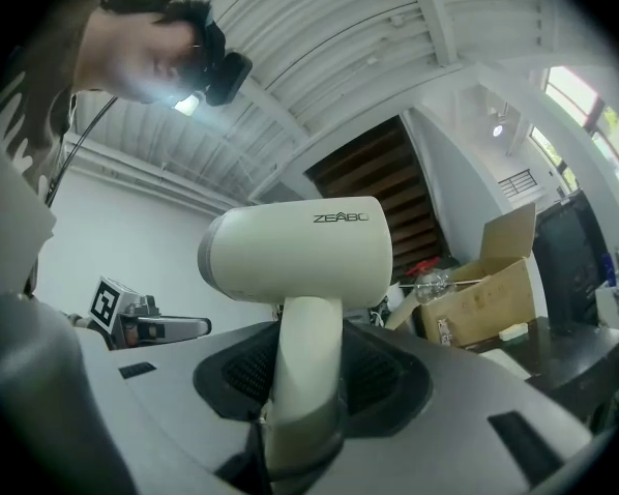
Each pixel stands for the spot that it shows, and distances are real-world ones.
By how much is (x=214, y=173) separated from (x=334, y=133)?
5.139 ft

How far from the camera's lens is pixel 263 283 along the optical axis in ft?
0.309

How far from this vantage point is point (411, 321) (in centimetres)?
137.4

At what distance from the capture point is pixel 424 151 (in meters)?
1.363

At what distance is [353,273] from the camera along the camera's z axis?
0.274ft

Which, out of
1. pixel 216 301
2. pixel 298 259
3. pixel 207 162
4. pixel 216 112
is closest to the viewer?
pixel 298 259

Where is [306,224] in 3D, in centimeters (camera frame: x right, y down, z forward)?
(-0.1, -1.3, 8.9)

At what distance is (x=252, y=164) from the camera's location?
1.747 m

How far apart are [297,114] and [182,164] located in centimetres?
149.8

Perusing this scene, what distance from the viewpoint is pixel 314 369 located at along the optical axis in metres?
0.075

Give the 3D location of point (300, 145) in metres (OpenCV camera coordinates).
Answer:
(-0.092, -1.043, 1.432)

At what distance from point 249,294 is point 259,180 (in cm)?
224.1

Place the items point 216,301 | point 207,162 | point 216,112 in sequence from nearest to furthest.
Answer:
point 216,112 → point 207,162 → point 216,301

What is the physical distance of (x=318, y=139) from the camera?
1362 millimetres

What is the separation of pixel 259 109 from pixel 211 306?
89.41 inches

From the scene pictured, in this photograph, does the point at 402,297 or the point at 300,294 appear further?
the point at 402,297

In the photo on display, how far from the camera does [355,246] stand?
0.268 feet

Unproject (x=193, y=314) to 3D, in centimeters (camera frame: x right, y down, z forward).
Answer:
(-138.2, 79.8, 154.0)

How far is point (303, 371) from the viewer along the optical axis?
7.4 cm

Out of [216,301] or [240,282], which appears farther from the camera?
[216,301]

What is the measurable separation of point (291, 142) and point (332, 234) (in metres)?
1.902

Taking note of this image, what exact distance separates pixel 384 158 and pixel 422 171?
48.6cm

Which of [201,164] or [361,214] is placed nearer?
[361,214]
